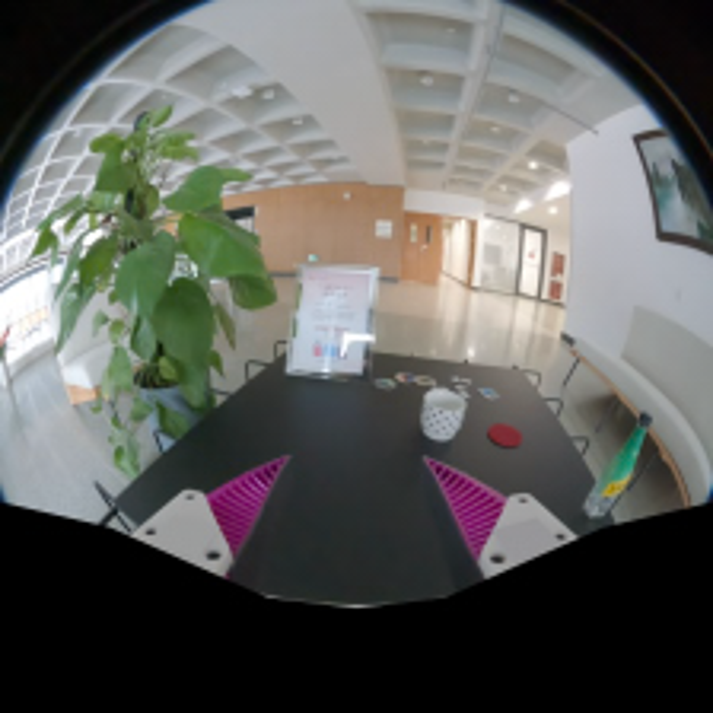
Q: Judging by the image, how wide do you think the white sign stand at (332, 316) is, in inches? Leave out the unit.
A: 9
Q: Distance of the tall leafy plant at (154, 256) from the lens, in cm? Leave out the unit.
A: 42
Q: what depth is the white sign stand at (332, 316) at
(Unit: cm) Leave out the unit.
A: 80
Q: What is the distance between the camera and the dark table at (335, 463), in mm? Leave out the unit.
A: 478
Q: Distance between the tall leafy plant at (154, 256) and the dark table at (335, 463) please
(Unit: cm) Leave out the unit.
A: 55
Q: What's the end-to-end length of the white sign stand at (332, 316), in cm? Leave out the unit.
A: 32
